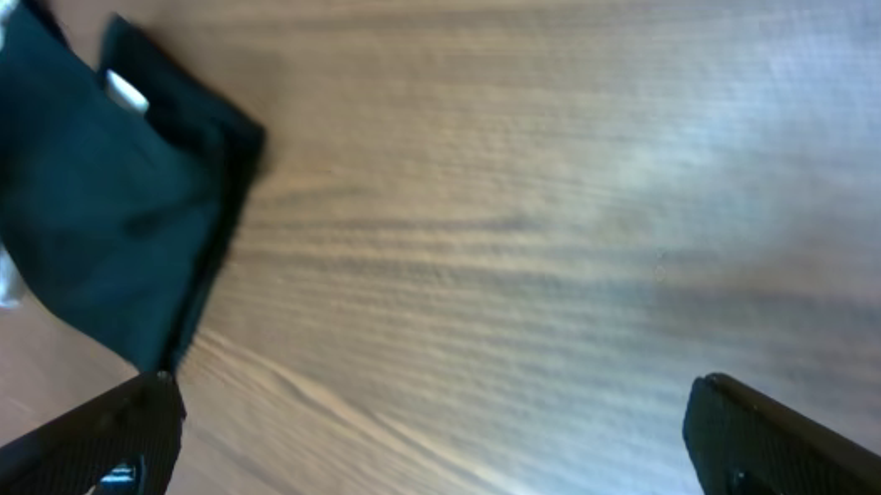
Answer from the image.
* **side offset from the fingertips to the black garment @ (116,184):** 0.200 metres to the left
* **the black garment @ (116,184) offset from fingertips along pointing direction:** 0.238 metres
